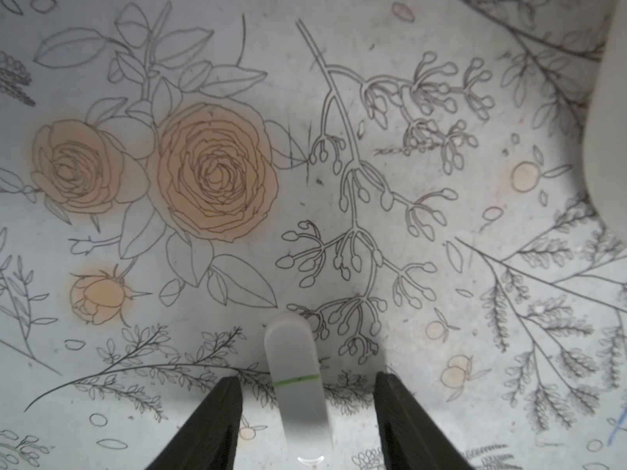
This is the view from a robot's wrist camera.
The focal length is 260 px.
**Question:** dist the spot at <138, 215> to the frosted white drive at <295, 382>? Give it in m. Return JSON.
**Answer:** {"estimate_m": 0.07}

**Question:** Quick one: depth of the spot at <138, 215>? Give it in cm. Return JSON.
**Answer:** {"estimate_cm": 8}

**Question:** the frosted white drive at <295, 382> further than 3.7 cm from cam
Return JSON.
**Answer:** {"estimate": true}

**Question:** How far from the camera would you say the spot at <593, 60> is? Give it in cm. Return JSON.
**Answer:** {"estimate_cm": 8}

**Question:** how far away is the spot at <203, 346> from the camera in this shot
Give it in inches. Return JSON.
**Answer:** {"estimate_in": 4}

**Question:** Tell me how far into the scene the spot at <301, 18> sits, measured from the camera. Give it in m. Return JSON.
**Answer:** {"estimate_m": 0.07}

